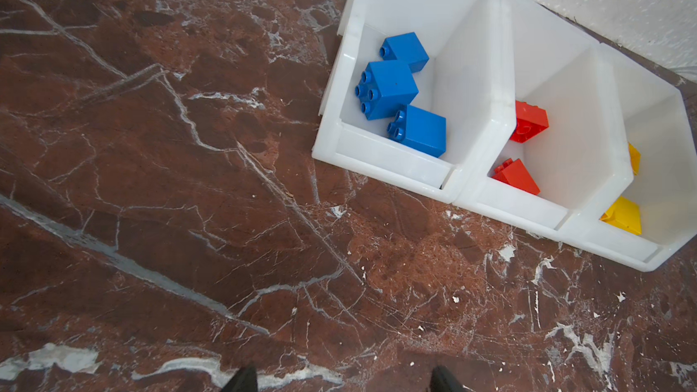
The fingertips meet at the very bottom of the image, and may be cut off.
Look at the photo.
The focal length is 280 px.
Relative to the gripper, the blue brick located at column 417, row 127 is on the right.
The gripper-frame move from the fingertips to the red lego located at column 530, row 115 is 193 mm to the right, 52 mm up and 233 mm forward.
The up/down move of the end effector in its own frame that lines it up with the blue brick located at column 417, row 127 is 50 mm up.
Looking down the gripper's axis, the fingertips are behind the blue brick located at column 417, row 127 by 177 mm.
